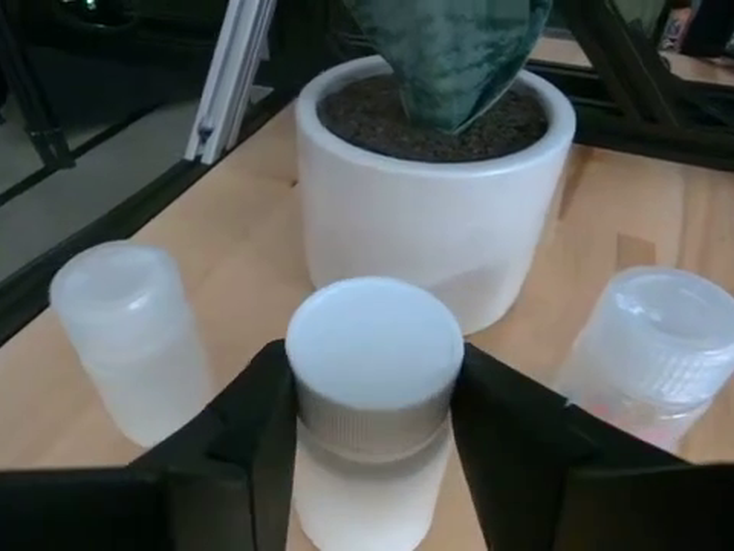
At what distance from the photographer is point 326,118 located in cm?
16.7

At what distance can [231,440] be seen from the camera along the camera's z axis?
6.3 cm

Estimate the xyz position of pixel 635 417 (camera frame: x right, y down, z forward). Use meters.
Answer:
(0.066, 0.035, 0.126)

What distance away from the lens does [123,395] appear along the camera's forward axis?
0.136 m

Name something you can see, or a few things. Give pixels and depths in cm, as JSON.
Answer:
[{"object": "small white-capped pill bottle", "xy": [373, 401], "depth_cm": 8.4}, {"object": "white pot", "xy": [430, 182], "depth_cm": 14.1}]

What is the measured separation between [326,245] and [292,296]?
0.034 metres

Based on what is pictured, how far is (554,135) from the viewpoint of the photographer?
15.6 centimetres

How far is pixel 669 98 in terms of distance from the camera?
275mm

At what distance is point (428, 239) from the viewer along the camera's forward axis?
15.5 cm

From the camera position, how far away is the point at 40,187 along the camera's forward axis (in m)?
1.772

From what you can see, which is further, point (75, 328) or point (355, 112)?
point (355, 112)

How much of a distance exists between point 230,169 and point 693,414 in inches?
9.33

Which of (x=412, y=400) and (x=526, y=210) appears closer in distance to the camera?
(x=412, y=400)

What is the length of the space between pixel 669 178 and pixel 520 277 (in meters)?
0.147

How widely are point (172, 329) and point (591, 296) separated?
0.164 meters

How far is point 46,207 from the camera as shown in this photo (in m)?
1.674

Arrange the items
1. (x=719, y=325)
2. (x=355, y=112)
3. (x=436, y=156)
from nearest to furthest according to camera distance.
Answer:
(x=719, y=325)
(x=436, y=156)
(x=355, y=112)

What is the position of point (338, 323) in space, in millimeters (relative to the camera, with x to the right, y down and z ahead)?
(-6, 9, 97)
